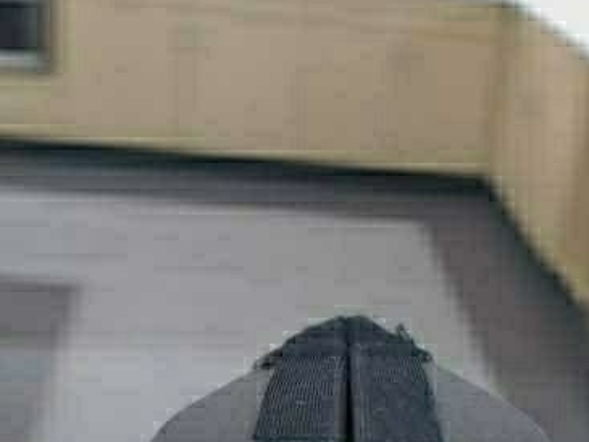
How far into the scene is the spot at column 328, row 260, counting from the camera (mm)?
3391
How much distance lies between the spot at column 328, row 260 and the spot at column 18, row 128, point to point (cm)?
133.9
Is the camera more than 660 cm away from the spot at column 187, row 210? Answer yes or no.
no
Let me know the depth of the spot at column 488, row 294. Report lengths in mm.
3260
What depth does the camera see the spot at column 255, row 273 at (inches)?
127.8
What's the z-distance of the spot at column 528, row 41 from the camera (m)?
3.550
